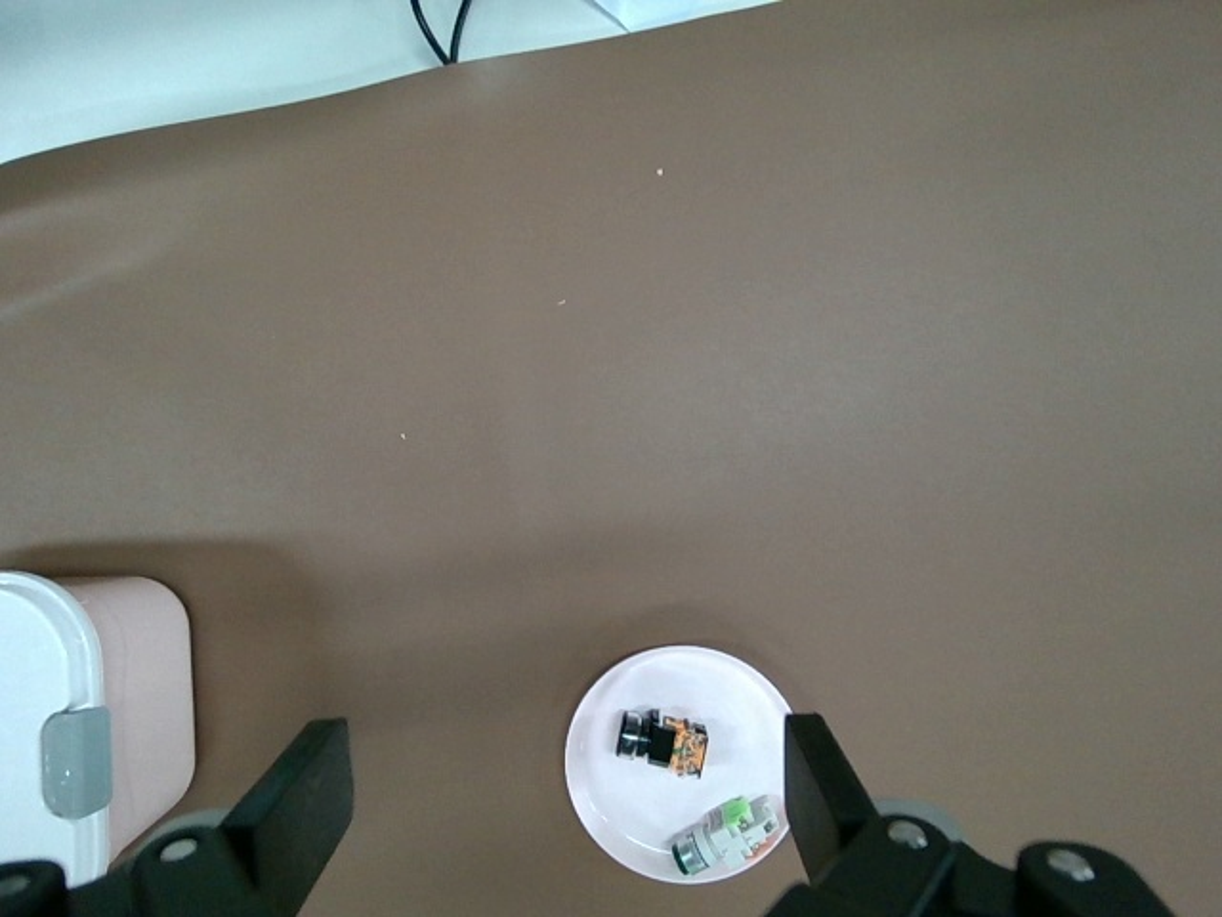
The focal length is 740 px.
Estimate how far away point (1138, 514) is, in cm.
55.5
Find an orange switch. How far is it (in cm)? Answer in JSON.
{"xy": [663, 744], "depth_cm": 55.2}
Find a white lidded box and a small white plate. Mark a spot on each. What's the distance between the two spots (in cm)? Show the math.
White lidded box: at (77, 725), depth ≈ 45.6 cm
Small white plate: at (627, 812), depth ≈ 58.3 cm
Offset in the image plane ≈ 36.3 cm
Depth offset = 58.3 - 45.6 = 12.7 cm
Straight-line distance = √(offset in the image plane² + depth offset²) = √(36.3² + 12.7²) = 38.5 cm
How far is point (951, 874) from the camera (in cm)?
9.8
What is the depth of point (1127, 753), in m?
0.556
